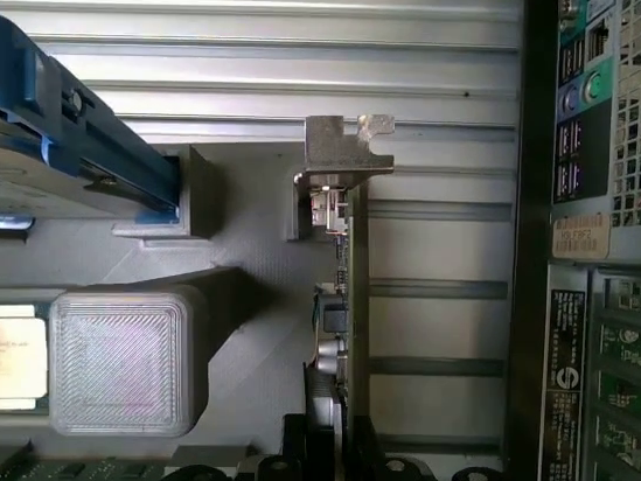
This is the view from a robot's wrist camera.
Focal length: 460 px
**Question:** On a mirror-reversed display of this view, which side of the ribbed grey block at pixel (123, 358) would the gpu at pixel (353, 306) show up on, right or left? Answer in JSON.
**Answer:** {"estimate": "left"}

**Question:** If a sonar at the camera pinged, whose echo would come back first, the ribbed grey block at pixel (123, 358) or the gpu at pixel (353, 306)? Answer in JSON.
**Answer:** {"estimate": "the ribbed grey block"}

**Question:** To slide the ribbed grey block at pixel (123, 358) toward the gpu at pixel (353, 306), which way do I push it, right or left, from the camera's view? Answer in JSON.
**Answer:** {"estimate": "right"}

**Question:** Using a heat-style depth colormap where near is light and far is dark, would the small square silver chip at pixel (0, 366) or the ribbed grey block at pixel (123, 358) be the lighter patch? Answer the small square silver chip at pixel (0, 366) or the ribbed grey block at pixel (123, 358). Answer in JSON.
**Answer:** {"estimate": "the ribbed grey block"}

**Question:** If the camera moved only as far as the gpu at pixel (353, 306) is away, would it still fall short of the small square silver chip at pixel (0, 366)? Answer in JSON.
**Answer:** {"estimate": "yes"}

